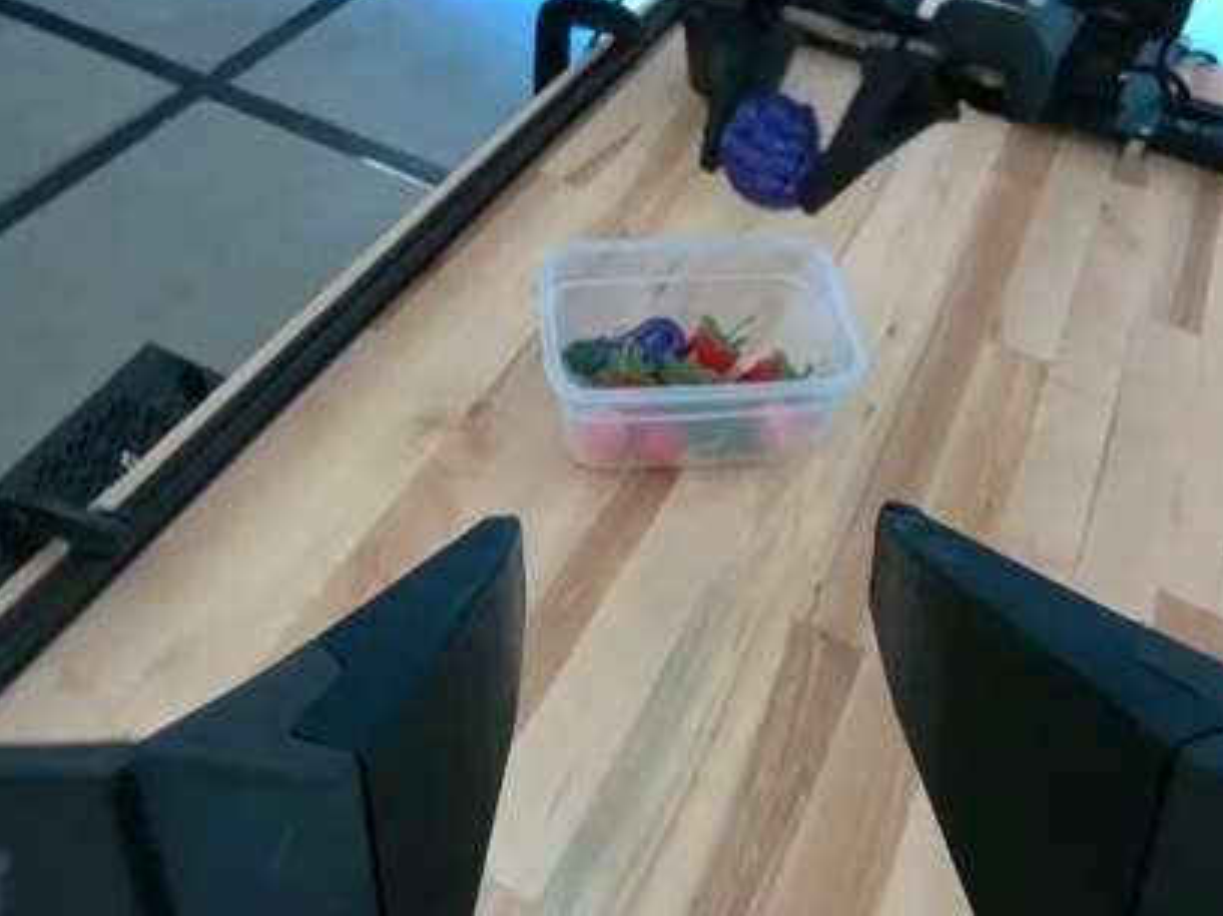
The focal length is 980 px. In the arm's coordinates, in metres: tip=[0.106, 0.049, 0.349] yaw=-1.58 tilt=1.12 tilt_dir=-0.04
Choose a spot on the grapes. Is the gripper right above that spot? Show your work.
Grapes: at (767, 145)
Going straight down, the gripper lands: below the picture
Gap right in the picture ~ 0.074 m
Gap up in the picture ~ 0.323 m
Picture right, in the arm's axes = (cos(yaw), sin(yaw)) = (cos(-1.58), sin(-1.58)) = (-0.009, -1.000)
Picture up, in the arm's axes = (-sin(yaw), cos(yaw)) = (1.000, -0.009)
Move = gap right * picture right + gap up * picture up = 0.074 * (-0.009, -1.000) + 0.323 * (1.000, -0.009) = (0.322, -0.077) m
Goal = tip + move = (0.106, 0.049) + (0.322, -0.077) = (0.428, -0.028) m
Length of the move = sqrt(0.322**2 + (-0.077)**2) = 0.331 m
Lined up (within 0.02 m)? 0.331 >= 0.02, so no
